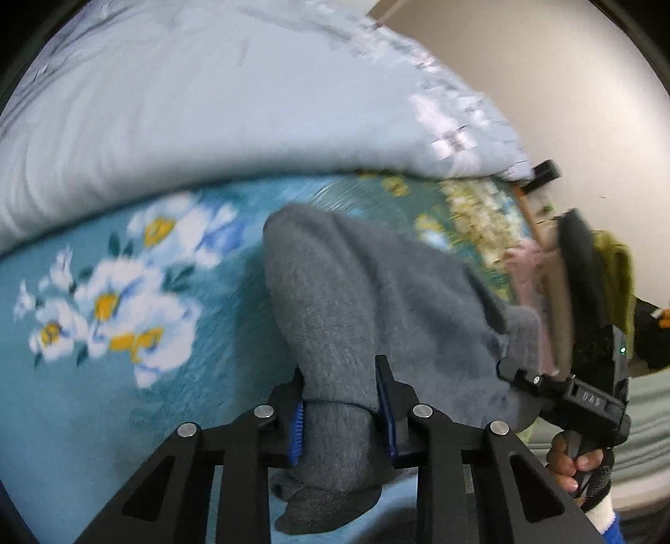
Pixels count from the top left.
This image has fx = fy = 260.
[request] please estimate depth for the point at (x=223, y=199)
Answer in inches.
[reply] roughly 7.7 in
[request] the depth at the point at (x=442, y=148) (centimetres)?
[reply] roughly 33.7 cm
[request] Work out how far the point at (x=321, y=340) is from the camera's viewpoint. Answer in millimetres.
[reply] roughly 97 mm
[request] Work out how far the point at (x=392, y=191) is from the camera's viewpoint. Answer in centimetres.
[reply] roughly 30.6 cm
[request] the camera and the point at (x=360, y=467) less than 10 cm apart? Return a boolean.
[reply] true
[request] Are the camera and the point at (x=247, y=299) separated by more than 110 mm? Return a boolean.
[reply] true
